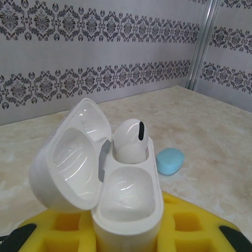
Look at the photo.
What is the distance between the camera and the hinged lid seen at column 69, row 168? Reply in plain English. It's roughly 0.062 m from the lens.
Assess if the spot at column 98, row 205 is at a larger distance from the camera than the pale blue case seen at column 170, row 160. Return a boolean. False
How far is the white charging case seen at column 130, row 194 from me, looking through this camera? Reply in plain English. Somewhere near 0.066 m.
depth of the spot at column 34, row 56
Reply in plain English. It's about 0.422 m away.
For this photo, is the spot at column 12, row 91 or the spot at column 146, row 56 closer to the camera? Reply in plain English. The closer one is the spot at column 12, row 91.
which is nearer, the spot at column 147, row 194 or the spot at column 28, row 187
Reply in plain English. The spot at column 147, row 194 is in front.
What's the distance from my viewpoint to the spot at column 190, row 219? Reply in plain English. Estimated at 0.069 m.
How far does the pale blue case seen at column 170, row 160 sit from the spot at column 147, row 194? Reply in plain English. 0.302 m
